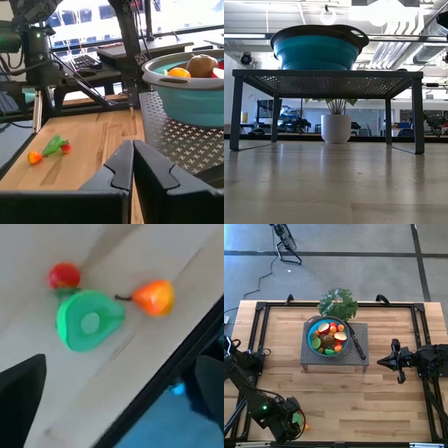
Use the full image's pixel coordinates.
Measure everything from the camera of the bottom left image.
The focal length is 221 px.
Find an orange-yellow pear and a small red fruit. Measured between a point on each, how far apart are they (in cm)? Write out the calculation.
Orange-yellow pear: pixel (154, 298), depth ≈ 19.7 cm
Small red fruit: pixel (64, 275), depth ≈ 18.8 cm
Offset in the image plane ≈ 8.2 cm
Depth offset = 19.7 - 18.8 = 0.9 cm
Distance = √(offset in the image plane² + depth offset²) = √(8.2² + 0.9²) = 8.2 cm
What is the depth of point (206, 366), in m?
0.093
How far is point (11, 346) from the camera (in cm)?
20.3
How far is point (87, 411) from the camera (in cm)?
24.1
